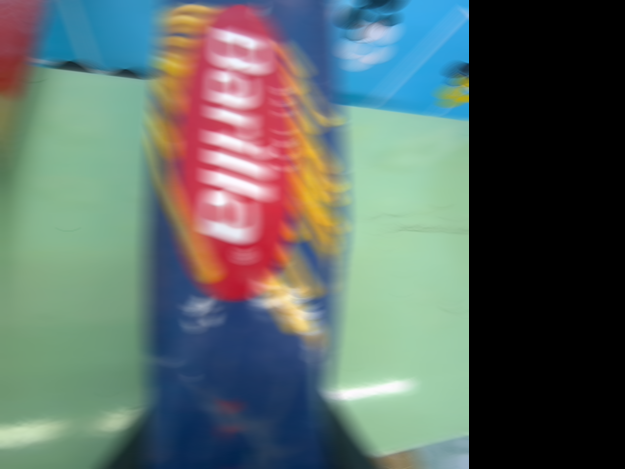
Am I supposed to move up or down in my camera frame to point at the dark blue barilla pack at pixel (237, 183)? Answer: up
